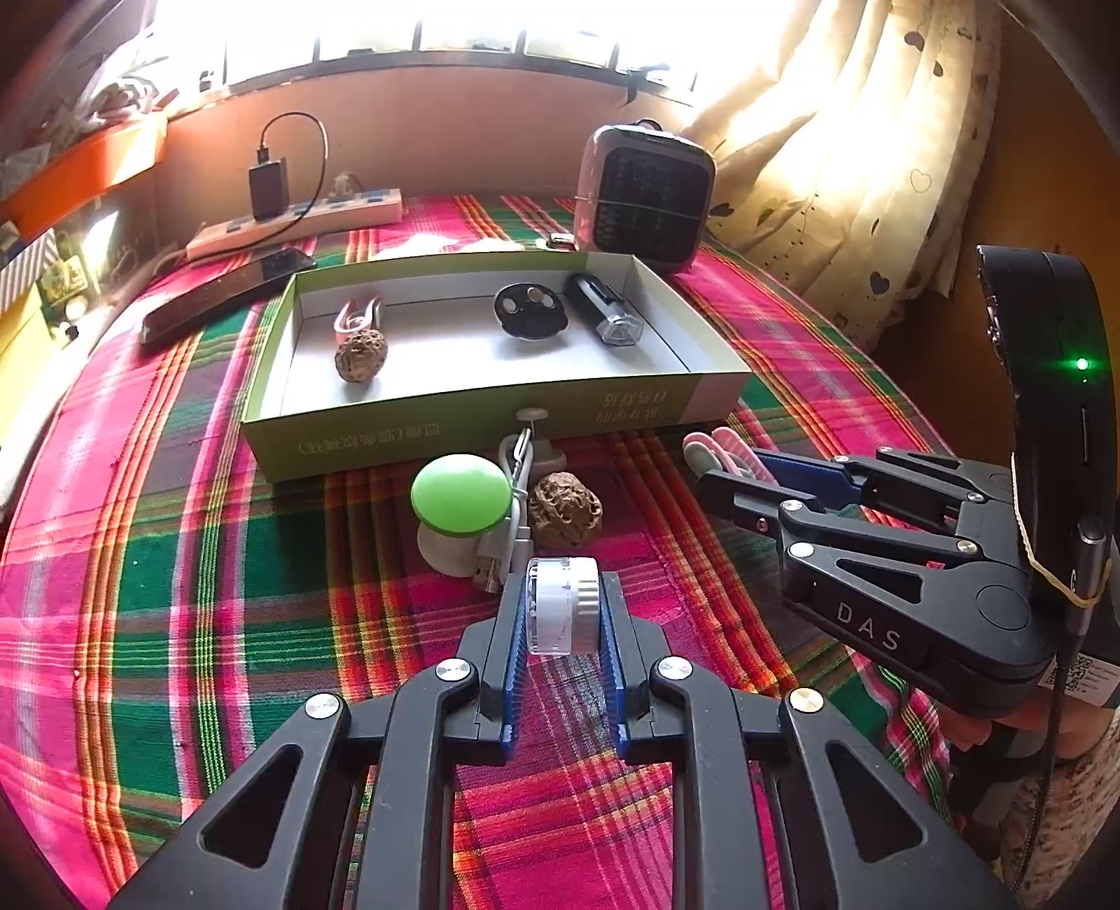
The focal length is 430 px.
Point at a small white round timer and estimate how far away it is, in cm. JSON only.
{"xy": [565, 604], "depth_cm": 10.4}
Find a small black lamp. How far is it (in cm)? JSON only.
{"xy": [605, 307], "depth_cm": 25.3}
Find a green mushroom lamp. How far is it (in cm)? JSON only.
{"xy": [460, 500], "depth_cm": 13.6}
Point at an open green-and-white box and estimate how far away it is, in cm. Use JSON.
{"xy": [484, 418], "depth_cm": 17.1}
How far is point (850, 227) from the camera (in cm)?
54.8
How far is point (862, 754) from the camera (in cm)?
4.6
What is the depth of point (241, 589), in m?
0.127
